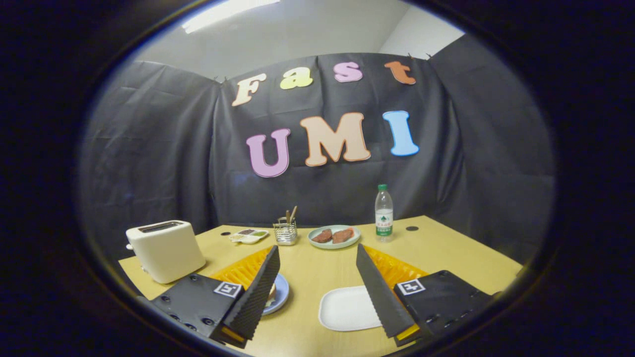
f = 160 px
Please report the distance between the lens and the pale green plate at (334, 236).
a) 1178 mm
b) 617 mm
b

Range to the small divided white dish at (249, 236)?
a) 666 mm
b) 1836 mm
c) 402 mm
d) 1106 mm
a

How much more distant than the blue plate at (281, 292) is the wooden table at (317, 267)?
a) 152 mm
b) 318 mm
a

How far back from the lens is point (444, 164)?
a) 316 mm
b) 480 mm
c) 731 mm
c

